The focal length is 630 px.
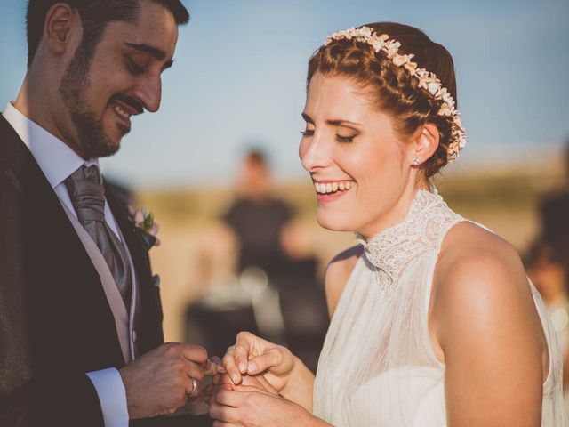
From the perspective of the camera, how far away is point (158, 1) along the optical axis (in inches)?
120

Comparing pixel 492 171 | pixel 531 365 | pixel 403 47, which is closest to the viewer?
pixel 531 365

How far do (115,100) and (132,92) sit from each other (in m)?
0.09

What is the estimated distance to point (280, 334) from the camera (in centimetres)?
749

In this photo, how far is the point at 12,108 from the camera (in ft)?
9.25

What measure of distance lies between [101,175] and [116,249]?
16.2 inches

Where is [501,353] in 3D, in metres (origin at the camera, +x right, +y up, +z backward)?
(0.75, -0.48, -2.19)

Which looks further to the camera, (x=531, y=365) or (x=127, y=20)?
(x=127, y=20)

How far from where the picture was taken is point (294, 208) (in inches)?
346

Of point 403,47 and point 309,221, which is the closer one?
point 403,47

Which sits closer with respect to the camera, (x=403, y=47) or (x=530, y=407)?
(x=530, y=407)

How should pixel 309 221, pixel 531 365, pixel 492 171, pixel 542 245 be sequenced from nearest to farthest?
pixel 531 365
pixel 542 245
pixel 309 221
pixel 492 171

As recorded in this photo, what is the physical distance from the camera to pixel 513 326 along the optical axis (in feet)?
7.26

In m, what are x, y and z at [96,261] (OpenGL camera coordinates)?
(-0.81, -0.20, -2.72)

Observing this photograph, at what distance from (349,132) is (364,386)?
3.42 ft

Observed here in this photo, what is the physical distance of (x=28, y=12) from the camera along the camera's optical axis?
2980mm

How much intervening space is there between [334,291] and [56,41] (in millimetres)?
1832

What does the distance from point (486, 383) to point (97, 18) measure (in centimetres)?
226

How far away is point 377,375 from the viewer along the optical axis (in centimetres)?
255

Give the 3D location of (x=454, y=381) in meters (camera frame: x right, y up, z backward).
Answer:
(0.61, -0.60, -2.28)

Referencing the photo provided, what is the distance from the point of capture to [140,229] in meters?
3.35

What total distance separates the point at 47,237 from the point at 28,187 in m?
0.21

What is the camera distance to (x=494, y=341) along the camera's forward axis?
219cm
